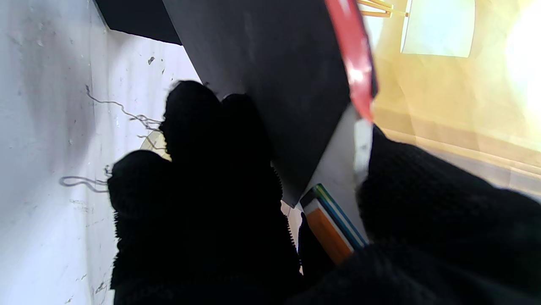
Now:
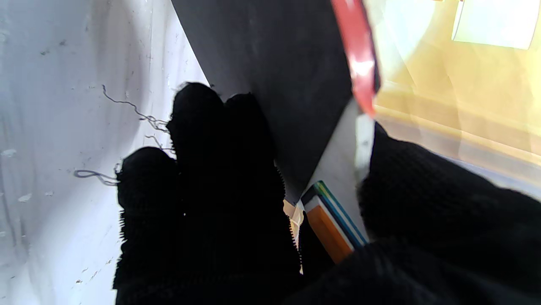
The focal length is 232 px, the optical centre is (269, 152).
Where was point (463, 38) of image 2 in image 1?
[410, 50]
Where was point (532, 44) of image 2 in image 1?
[472, 52]
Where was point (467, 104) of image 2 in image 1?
[418, 111]
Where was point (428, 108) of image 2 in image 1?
[384, 117]
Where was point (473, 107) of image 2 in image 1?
[424, 113]
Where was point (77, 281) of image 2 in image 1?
out of view
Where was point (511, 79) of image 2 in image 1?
[456, 85]
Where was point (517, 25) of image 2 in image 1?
[457, 35]
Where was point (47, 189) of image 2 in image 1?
out of view
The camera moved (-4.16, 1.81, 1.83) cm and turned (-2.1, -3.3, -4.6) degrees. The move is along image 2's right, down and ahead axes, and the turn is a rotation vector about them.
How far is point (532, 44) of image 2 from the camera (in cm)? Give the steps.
Match in image 1: (472, 52)
Lens distortion: too large to triangulate
Depth ≈ 50.3 cm
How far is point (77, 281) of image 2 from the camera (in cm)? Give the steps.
Match in image 1: out of view, so can't triangulate
Depth ≈ 19.6 cm
